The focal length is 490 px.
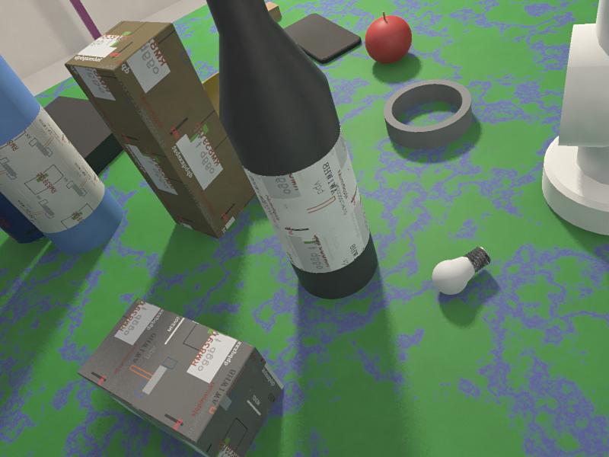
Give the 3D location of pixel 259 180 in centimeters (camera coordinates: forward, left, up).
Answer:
(33.7, 3.1, 3.3)

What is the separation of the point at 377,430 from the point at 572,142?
0.840 feet

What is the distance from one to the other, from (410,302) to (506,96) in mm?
285

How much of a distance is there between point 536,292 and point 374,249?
13.4 centimetres

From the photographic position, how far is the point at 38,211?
522 mm

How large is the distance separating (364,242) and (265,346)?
0.123 meters

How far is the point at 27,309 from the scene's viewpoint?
0.536 meters

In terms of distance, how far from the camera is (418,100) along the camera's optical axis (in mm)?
577

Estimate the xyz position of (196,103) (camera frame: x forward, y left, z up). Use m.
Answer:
(0.451, 0.100, 0.115)

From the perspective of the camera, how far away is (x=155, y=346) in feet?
1.203

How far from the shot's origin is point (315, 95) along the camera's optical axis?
11.90 inches

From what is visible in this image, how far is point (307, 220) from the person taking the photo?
0.357 metres

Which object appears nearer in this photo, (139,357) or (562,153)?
(139,357)

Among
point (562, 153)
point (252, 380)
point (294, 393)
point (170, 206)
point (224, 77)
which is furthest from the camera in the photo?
point (170, 206)

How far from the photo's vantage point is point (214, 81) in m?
0.641

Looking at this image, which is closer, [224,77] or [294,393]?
[224,77]

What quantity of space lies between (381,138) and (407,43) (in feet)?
0.509

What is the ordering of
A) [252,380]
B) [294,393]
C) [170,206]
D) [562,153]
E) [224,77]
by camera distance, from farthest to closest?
[170,206] → [562,153] → [294,393] → [252,380] → [224,77]

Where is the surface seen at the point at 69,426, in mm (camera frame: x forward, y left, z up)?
(421, 202, -171)

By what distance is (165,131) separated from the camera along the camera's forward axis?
43.2cm

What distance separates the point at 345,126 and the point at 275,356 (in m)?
0.304

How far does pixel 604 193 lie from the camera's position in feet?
1.257
